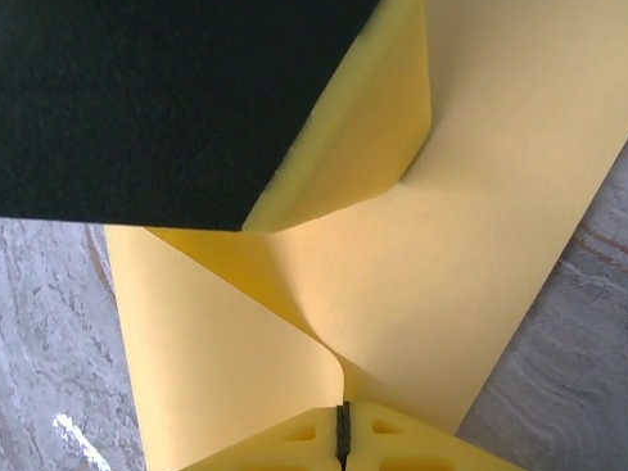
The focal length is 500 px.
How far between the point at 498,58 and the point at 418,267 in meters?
0.040

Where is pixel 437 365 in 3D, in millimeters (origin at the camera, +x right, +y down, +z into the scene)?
(22, 24, 90)

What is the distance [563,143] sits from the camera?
0.270ft

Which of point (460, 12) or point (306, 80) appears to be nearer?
point (306, 80)

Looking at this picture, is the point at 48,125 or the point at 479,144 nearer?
the point at 48,125

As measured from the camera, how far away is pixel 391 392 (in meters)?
0.094

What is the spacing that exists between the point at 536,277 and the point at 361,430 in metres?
0.039

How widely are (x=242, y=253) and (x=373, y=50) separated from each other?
0.062 m

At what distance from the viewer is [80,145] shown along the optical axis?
52 millimetres

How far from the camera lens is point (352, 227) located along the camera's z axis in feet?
0.324

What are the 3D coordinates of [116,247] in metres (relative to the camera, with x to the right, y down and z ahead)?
(-0.049, 0.003, 0.126)

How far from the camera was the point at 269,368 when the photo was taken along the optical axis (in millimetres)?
105

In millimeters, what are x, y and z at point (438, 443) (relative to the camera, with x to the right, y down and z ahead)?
(18, 31, 73)

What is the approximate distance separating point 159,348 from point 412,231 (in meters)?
0.064

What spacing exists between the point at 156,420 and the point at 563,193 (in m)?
0.099

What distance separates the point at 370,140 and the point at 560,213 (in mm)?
36

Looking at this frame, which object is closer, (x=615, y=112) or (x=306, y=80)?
(x=306, y=80)

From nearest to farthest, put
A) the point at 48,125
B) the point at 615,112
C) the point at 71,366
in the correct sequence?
the point at 48,125
the point at 615,112
the point at 71,366

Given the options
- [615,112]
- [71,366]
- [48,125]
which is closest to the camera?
[48,125]

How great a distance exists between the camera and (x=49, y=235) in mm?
140

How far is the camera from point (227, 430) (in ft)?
0.352

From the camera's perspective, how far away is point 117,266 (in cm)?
12.5

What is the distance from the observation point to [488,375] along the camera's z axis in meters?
0.086
